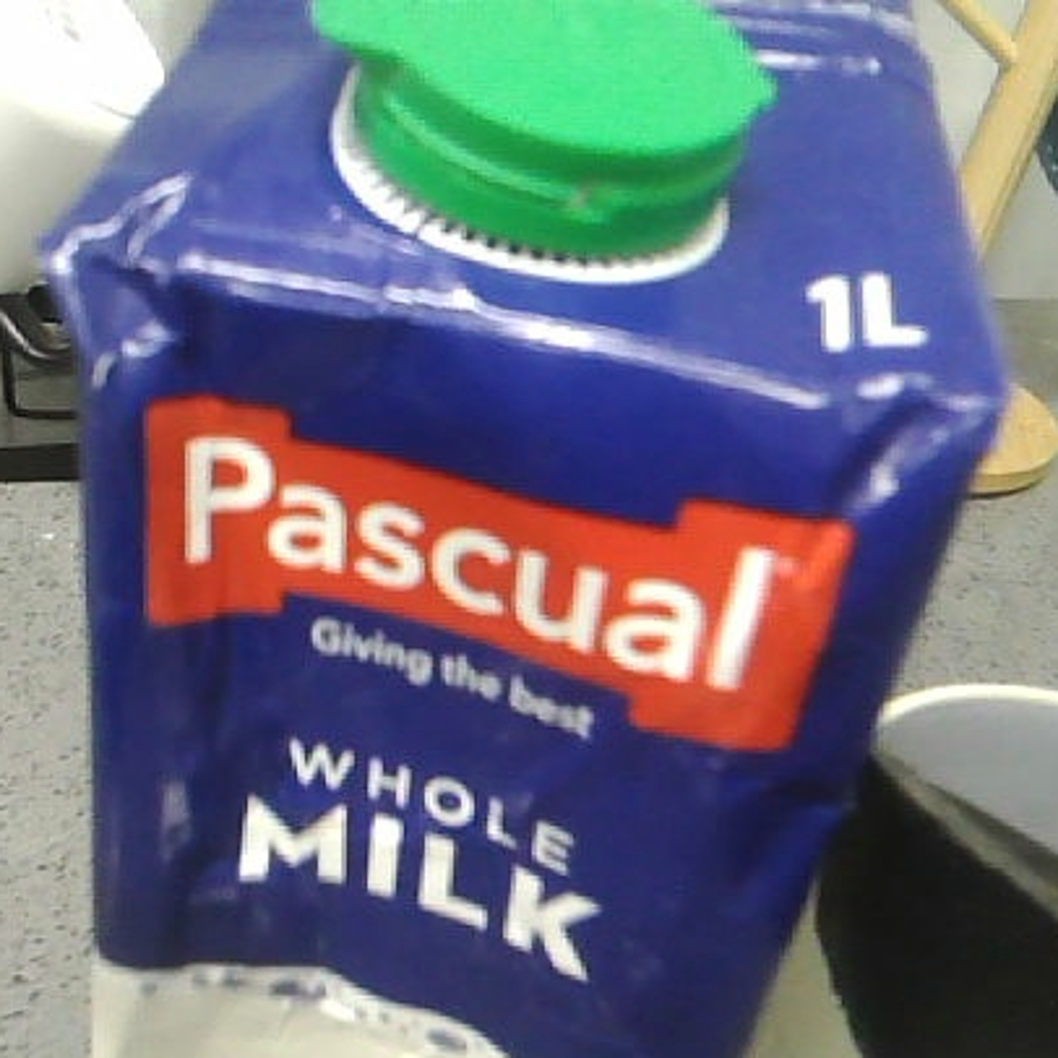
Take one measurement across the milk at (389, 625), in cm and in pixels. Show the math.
True span ≈ 5.2 cm
Endpoints: (89, 625), (913, 625)
Span in the image = 913 - 89 = 824 px
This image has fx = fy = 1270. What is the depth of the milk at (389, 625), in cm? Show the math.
Distance = focal length × true span / span in the image = 1270 × 5.2 / 824 = 8.0 cm
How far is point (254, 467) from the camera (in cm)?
7.9
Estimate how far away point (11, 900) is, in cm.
28.1
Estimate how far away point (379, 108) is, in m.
0.078
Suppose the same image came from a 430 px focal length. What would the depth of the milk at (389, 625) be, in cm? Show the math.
Distance = focal length × true span / span in the image = 430 × 5.2 / 824 = 2.7 cm
